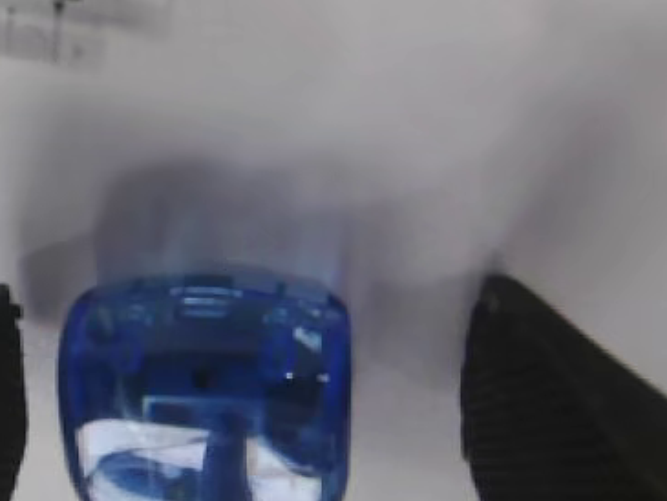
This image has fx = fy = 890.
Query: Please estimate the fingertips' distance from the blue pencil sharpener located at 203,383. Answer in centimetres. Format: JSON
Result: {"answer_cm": 1.4}
